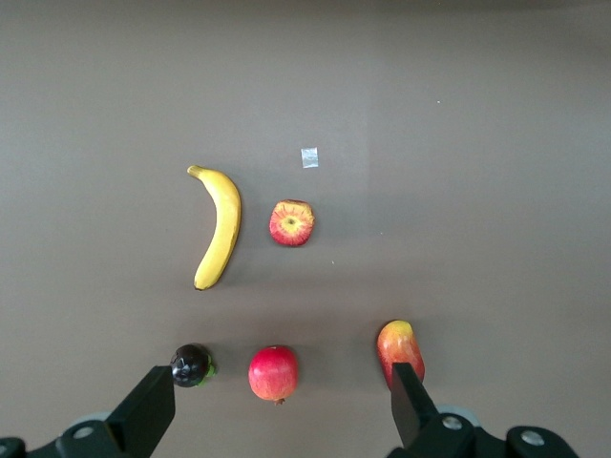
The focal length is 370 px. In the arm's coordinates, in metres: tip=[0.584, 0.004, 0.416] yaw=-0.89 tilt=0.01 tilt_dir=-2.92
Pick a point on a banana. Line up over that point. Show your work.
Banana: at (221, 188)
Where the gripper would land: (304, 245)
Offset right in the image ~ -0.120 m
Offset up in the image ~ 0.092 m
Image right, in the arm's axes = (cos(yaw), sin(yaw)) = (cos(-0.89), sin(-0.89)) = (0.629, -0.777)
Image up, in the arm's axes = (-sin(yaw), cos(yaw)) = (0.777, 0.629)
Move = offset right * image right + offset up * image up = -0.120 * (0.629, -0.777) + 0.092 * (0.777, 0.629) = (-0.004, 0.151) m
Target = tip + move = (0.584, 0.004) + (-0.004, 0.151) = (0.580, 0.155) m
Length of the move = sqrt((-0.004)**2 + 0.151**2) = 0.151 m
Lined up already (within 0.02 m)? 0.151 >= 0.02, so no
